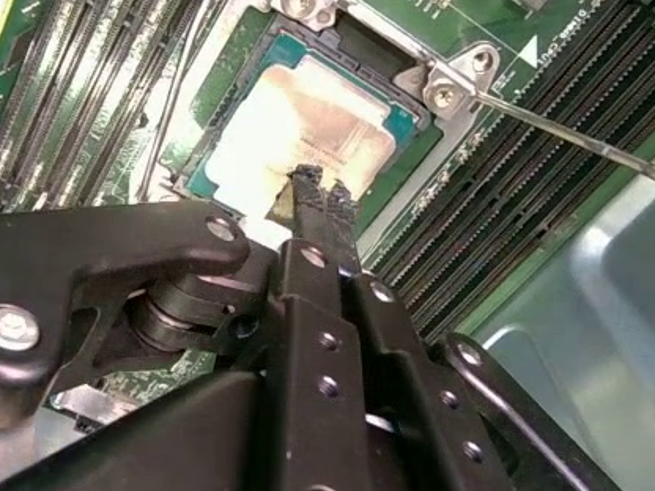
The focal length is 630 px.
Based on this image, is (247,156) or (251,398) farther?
(247,156)

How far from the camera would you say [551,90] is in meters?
0.175

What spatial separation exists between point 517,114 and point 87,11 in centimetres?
11.0

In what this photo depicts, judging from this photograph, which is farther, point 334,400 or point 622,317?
point 622,317

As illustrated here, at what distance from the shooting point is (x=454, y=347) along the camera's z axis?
124 mm

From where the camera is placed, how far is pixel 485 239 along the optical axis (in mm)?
199

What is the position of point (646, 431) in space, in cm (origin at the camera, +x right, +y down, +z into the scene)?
(7.7, 4.5, 15.8)

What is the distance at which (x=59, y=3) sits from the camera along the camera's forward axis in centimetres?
15.2

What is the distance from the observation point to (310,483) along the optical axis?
0.064 meters

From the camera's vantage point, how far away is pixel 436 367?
0.345 feet

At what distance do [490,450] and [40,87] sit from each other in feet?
0.469

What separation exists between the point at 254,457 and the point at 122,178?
0.424ft

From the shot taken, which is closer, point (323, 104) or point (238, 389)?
point (238, 389)

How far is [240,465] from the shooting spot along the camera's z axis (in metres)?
0.071

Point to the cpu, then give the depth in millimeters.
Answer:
(301, 123), 170 millimeters

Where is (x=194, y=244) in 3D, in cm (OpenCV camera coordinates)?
(-2.2, 0.0, 10.4)

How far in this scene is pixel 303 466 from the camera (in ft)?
0.217

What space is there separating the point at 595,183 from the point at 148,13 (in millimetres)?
135
